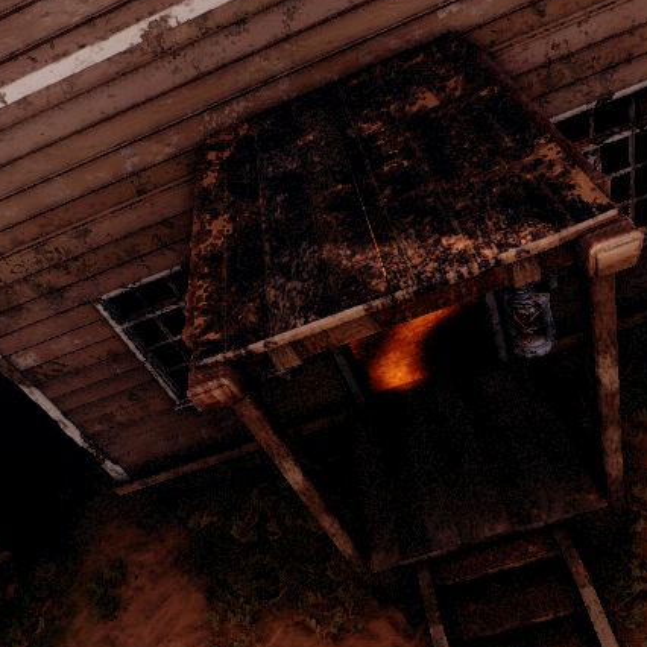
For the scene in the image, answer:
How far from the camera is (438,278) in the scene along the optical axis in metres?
2.11

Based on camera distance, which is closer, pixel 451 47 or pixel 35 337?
pixel 451 47

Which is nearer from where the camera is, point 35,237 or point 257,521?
point 35,237

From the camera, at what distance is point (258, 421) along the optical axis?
10.3ft

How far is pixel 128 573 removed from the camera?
19.8 ft

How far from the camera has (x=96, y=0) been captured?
3404 mm

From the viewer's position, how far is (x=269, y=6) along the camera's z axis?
344 centimetres

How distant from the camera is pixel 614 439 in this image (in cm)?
343

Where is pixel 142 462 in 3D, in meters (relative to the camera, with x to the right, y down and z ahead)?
(-2.18, 1.69, 6.03)

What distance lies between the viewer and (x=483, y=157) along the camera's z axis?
8.23 ft

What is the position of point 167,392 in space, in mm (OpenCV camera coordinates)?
(-1685, 761, 5440)

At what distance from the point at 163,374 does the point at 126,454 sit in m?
1.40

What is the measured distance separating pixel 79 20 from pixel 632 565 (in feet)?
20.0

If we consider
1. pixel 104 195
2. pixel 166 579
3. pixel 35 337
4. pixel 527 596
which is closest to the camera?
pixel 527 596

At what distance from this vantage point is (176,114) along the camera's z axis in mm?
3821

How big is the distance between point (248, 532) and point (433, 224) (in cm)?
475

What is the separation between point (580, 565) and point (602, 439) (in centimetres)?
97

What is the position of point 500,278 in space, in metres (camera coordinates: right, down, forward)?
(0.89, -0.22, 2.37)

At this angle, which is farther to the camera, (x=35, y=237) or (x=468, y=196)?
(x=35, y=237)

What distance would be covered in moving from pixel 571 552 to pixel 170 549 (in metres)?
4.62

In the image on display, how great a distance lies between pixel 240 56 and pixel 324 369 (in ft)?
10.0

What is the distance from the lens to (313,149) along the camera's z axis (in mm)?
3186

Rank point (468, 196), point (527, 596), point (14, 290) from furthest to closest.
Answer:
point (14, 290), point (527, 596), point (468, 196)
